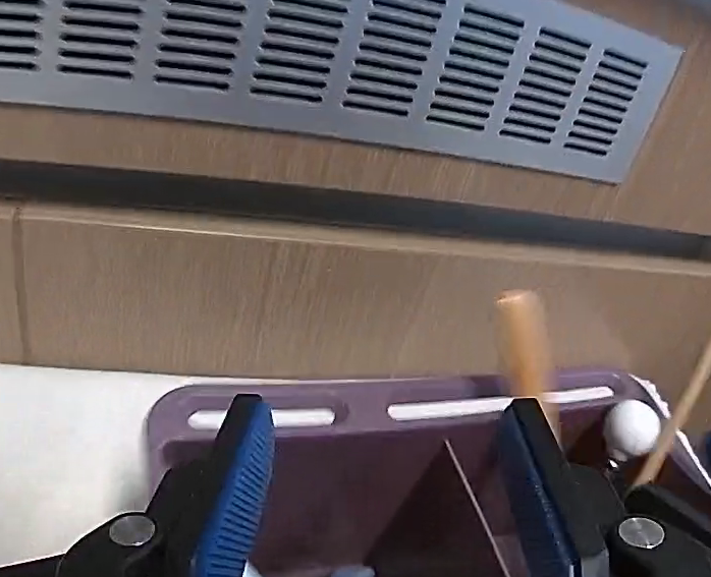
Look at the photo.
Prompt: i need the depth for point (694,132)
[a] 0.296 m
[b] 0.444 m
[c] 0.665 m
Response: [a]

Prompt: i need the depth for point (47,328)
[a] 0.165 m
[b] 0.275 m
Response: [b]

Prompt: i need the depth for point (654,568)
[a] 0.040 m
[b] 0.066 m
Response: [b]

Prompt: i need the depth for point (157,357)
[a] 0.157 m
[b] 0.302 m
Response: [b]

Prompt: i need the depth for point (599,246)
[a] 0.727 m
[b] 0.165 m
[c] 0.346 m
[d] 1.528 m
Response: [c]

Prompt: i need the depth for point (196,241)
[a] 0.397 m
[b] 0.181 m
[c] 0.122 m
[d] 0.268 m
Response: [d]

